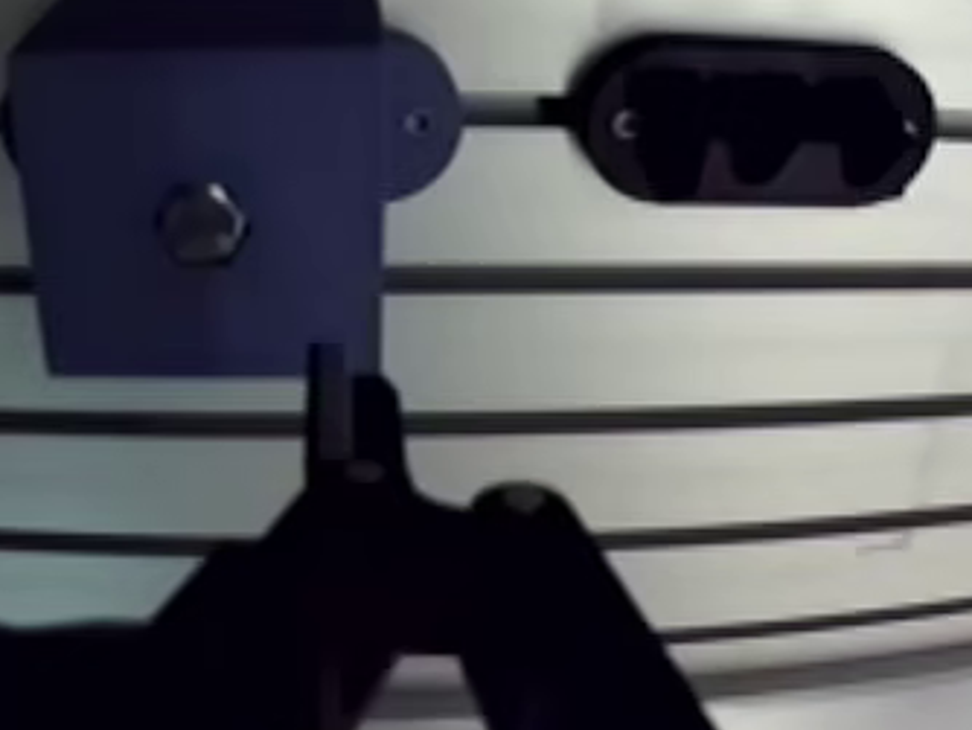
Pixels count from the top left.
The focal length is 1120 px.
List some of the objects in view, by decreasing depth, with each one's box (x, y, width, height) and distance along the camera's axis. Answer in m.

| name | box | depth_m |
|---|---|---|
| black oval plastic holder | [562, 35, 375, 171] | 0.268 |
| metal hex bolt | [157, 183, 93, 85] | 0.225 |

